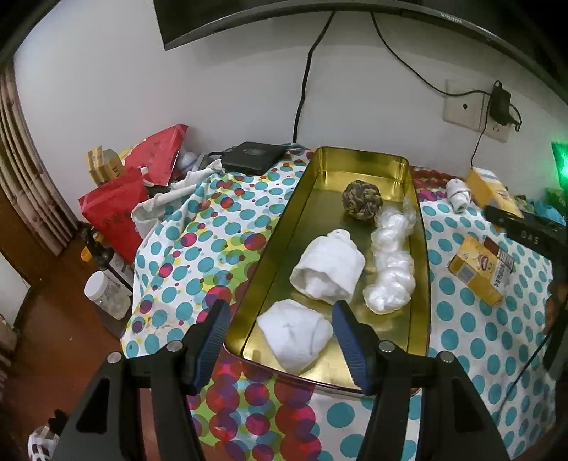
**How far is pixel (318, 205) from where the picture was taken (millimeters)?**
315 millimeters

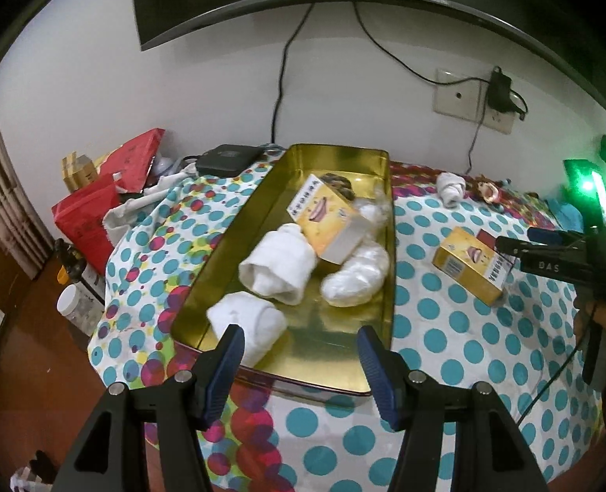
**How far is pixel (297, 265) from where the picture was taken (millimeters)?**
196 millimeters

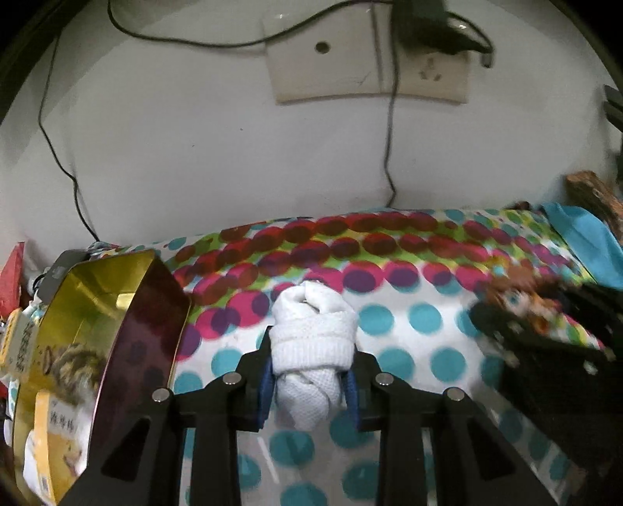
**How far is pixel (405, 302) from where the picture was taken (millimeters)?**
153 millimeters

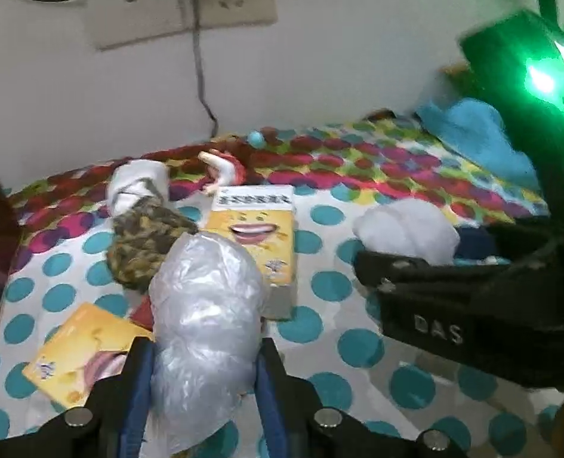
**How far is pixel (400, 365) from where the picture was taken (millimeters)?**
170 millimeters

